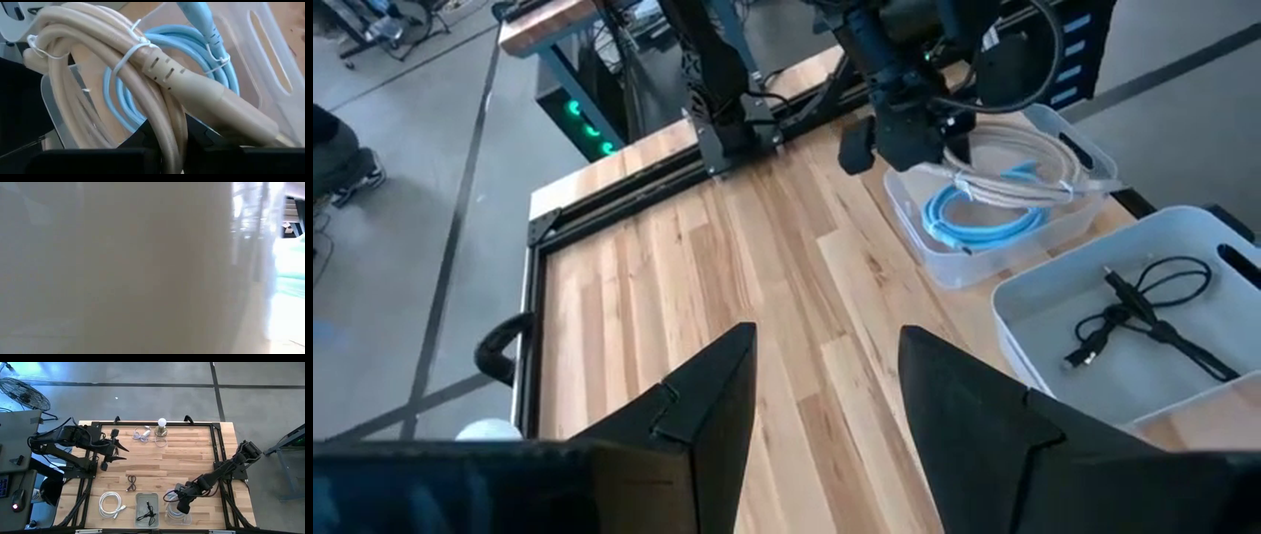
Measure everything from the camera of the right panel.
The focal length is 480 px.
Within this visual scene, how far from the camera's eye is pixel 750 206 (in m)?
0.703

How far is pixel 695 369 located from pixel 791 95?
0.782 m

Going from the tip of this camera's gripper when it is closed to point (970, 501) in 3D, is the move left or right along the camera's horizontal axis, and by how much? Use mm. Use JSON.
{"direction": "right", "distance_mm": 18}

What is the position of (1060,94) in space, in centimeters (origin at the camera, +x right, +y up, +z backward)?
(45.7, 29.9, -80.4)

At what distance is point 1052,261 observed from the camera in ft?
1.383

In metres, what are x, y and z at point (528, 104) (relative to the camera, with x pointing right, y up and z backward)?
(-1.771, 1.128, -3.225)

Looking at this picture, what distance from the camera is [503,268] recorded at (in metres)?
2.280

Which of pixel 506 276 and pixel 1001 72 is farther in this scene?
pixel 506 276

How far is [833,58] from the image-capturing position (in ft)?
2.706

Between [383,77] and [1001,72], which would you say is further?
[383,77]

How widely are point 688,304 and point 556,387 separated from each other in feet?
0.661

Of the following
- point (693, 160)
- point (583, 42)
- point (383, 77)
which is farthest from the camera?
point (383, 77)

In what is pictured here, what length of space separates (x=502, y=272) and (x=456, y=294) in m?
0.249

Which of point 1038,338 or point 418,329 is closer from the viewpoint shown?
point 1038,338

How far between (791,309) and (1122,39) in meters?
1.962

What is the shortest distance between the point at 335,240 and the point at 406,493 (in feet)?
13.273

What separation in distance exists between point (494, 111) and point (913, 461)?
12.689 feet

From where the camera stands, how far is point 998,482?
67 millimetres

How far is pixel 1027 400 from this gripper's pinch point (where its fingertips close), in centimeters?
4.7

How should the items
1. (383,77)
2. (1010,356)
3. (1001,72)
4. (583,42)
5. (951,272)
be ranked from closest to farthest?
1. (1001,72)
2. (1010,356)
3. (951,272)
4. (583,42)
5. (383,77)

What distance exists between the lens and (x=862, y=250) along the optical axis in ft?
1.959

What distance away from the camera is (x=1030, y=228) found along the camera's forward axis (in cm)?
48.5

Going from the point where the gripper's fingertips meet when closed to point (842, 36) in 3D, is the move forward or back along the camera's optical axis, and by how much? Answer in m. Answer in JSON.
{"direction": "forward", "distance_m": 0.296}

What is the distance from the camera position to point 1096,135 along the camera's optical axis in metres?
1.576

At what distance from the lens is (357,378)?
215.2 cm

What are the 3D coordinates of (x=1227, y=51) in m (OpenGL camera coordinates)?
(1.465, 0.736, -1.593)

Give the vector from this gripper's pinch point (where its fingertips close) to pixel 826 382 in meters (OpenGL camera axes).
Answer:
(0.029, -0.101, -0.404)
